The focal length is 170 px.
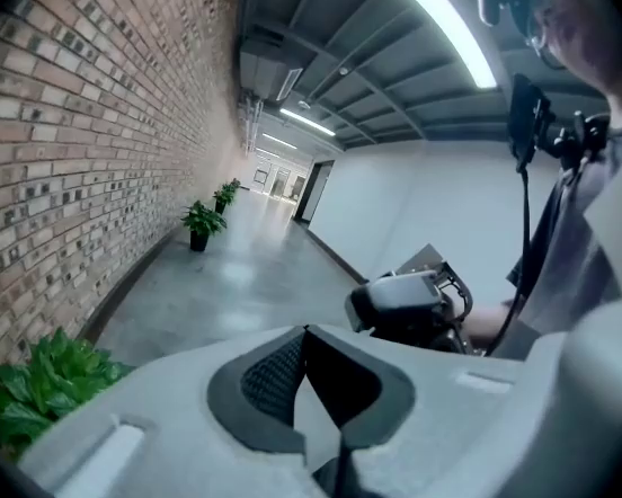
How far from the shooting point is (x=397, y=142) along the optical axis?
2827mm

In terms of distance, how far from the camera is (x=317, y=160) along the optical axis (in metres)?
4.567

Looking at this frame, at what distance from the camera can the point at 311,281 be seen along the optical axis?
8.100 ft

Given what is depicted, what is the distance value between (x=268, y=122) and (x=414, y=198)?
4004 millimetres

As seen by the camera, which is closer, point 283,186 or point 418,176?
point 418,176

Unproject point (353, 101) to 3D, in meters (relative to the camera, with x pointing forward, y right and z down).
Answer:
(2.244, 0.716, -2.418)

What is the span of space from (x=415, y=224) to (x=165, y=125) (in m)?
3.087

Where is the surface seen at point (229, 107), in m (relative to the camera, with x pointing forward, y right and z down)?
(2.409, -1.497, -2.629)

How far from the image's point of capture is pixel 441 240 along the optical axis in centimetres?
193.5

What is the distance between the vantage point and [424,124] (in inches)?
80.44

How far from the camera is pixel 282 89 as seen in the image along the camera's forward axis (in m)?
1.928

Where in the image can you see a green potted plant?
[42, 384]

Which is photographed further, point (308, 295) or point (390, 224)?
point (390, 224)

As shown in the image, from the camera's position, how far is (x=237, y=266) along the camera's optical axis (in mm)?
2017

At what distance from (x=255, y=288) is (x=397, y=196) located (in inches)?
103.29

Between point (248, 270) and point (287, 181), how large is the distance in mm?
3263

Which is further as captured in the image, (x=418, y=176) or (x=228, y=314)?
(x=418, y=176)

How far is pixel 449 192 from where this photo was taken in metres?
1.912
